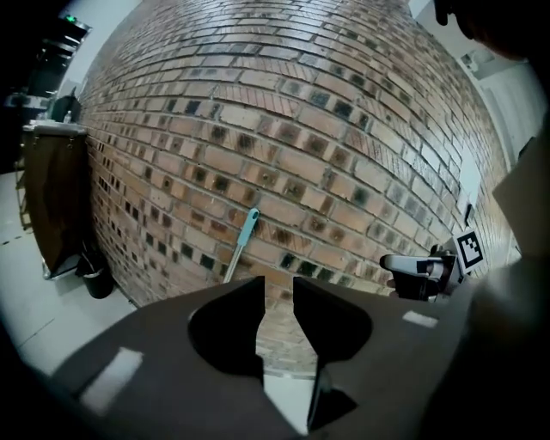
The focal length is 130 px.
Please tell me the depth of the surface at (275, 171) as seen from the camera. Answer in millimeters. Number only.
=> 299
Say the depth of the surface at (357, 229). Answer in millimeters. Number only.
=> 315
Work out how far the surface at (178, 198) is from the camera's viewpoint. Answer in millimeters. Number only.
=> 334
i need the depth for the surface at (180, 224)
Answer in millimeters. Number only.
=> 354
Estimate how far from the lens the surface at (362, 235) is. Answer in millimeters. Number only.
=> 317
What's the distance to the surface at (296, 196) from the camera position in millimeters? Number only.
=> 308
